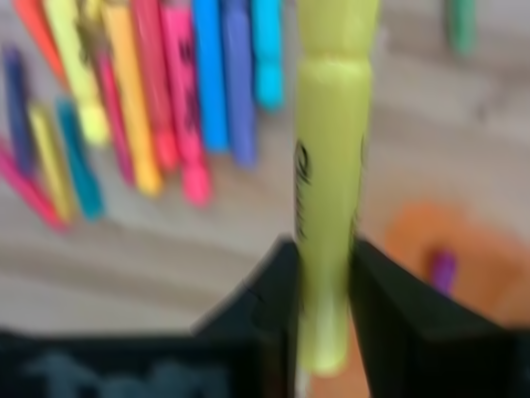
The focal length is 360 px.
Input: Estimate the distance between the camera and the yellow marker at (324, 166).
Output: 82 mm
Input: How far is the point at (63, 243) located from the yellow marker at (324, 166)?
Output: 285 mm
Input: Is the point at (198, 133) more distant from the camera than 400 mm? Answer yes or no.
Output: no
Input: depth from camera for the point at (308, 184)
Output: 86 mm
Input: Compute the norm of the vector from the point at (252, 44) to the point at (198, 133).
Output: 65 mm
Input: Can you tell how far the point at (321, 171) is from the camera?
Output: 83 mm
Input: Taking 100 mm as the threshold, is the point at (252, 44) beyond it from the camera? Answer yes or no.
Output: yes
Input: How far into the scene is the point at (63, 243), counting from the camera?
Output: 303 mm
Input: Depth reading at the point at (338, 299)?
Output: 97 mm
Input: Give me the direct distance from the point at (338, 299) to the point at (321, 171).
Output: 37 mm
